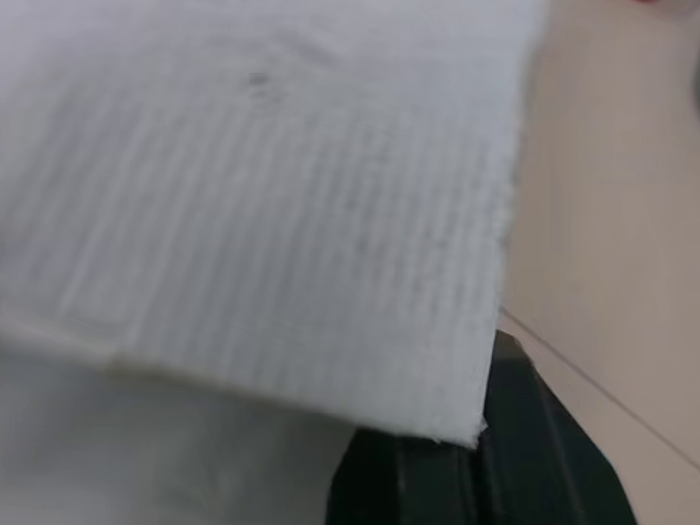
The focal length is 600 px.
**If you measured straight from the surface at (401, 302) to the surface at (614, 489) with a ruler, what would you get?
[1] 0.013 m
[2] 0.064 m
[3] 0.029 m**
3

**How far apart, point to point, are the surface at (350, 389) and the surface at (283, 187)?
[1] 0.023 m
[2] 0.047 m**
1

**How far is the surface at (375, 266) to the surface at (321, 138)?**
0.016 m.

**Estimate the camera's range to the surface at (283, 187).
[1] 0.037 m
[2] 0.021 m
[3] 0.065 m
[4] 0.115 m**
3

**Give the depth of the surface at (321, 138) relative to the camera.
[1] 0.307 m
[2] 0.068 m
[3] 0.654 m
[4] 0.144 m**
2

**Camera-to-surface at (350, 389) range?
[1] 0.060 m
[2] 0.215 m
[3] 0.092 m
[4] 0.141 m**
1

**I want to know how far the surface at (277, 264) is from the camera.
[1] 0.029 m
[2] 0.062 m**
2

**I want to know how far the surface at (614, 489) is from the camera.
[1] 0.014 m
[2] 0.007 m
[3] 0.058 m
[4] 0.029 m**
3

